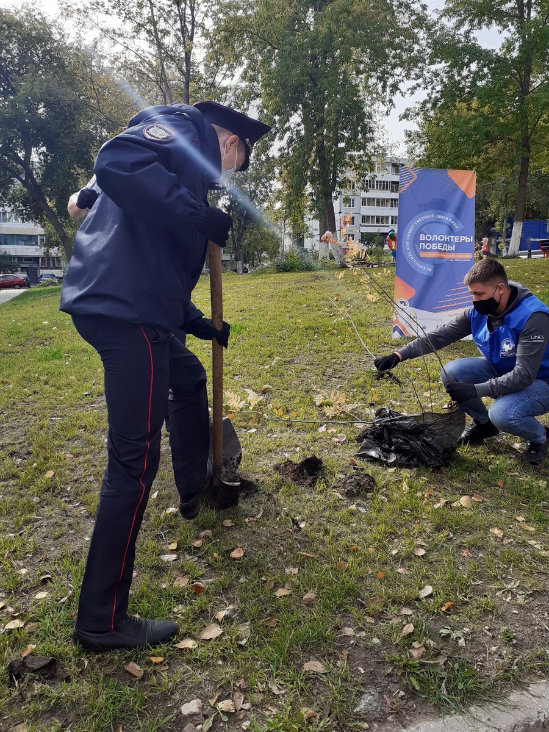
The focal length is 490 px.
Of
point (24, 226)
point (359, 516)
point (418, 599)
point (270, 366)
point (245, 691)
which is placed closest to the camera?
point (245, 691)

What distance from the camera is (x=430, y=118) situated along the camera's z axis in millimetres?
23953

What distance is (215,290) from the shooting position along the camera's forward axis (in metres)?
2.72

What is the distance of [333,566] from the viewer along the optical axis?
2611 mm

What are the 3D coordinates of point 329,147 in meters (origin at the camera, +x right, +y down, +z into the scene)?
(2.23, -8.93, 20.08)

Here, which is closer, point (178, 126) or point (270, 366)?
point (178, 126)

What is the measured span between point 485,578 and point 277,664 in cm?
118

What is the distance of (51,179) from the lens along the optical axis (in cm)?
2675

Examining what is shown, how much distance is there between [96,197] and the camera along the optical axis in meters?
2.41

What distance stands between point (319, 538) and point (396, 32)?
21.7 metres

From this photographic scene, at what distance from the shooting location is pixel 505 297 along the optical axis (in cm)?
351

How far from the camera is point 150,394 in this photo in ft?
6.81

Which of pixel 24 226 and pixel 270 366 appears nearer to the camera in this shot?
pixel 270 366

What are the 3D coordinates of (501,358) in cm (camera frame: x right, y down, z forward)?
(173, -5, 374)

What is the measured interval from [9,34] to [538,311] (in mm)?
31567

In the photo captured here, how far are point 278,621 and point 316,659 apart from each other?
251 mm

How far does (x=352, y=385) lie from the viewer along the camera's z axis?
213 inches

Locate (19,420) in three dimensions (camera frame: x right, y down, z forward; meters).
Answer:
(-2.45, 0.53, 4.73)

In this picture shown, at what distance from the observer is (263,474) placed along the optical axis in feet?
11.7

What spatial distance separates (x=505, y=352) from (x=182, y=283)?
259cm

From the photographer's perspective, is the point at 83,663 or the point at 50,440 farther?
the point at 50,440

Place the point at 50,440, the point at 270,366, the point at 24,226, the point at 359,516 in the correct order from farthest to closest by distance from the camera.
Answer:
the point at 24,226 → the point at 270,366 → the point at 50,440 → the point at 359,516

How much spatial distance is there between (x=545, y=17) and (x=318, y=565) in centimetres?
2592
